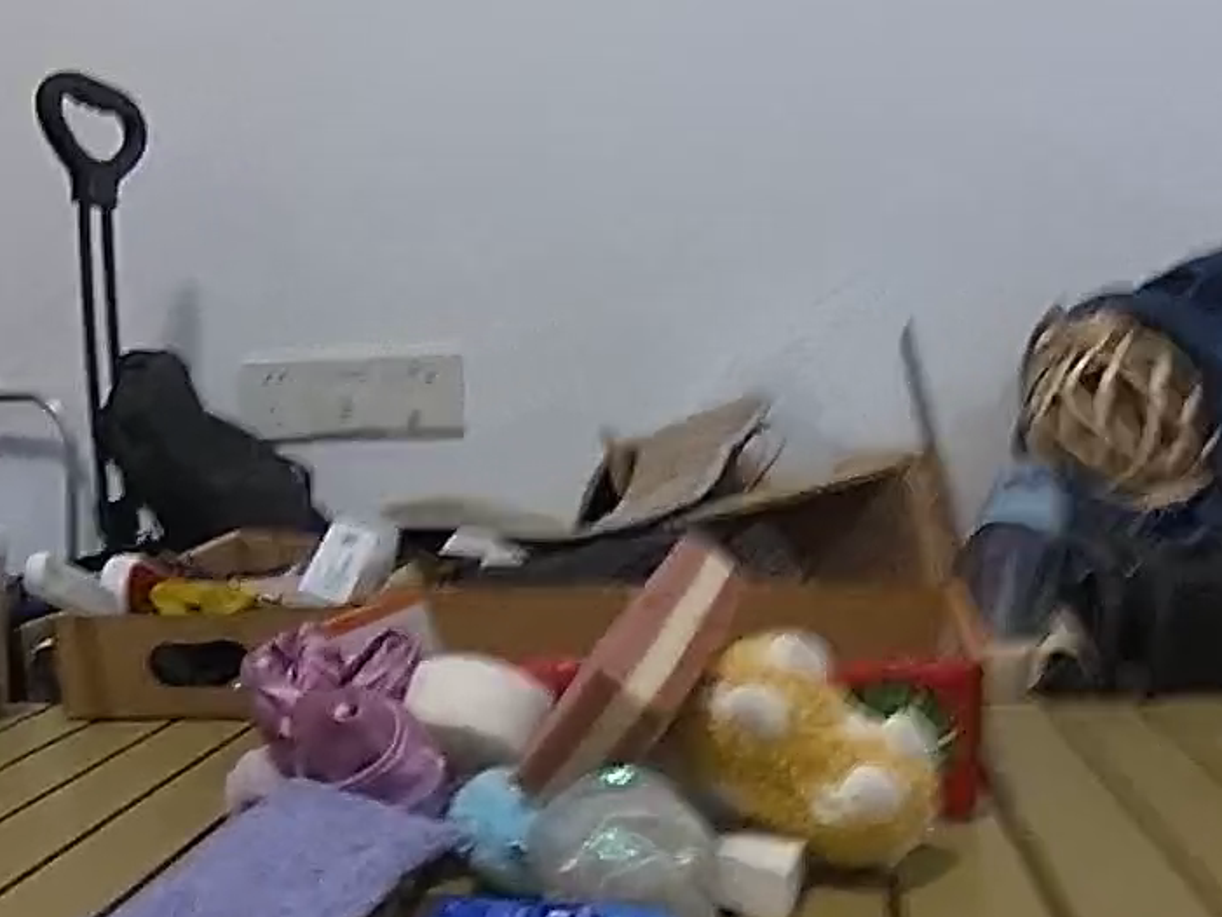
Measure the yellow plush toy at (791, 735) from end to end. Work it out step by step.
Actual size ≈ 9.7 cm
Endpoints: (707, 676), (926, 832)
Size in the image = √((926 − 707)² + (832 − 676)²) = 269 px
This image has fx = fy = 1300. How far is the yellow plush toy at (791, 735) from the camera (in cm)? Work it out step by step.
Distance = focal length × actual size ÷ size in the image = 1300 × 9.7 ÷ 269 = 46.9 cm
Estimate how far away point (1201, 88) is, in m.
1.227
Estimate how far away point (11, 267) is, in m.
1.312
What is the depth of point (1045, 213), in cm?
125.8
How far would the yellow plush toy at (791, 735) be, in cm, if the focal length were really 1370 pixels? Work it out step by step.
Distance = focal length × actual size ÷ size in the image = 1370 × 9.7 ÷ 269 = 49.4 cm
